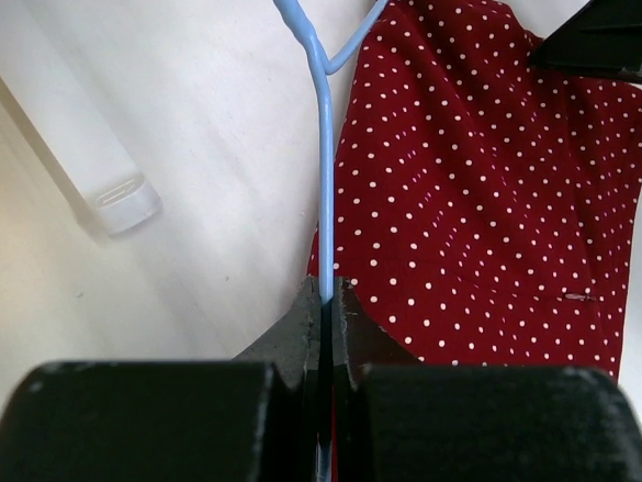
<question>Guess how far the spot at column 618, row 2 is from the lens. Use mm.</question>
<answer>Maybe 227mm.</answer>
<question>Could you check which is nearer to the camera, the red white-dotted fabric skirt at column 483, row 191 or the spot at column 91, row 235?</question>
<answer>That would be the spot at column 91, row 235.</answer>
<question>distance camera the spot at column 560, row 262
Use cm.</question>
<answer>25.5cm from the camera.</answer>
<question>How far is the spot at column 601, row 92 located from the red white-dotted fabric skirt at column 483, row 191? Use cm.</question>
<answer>They're about 13.3cm apart.</answer>
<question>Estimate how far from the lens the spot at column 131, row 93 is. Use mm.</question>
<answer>Close to 232mm.</answer>
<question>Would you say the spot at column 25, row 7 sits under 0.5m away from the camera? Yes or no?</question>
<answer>yes</answer>
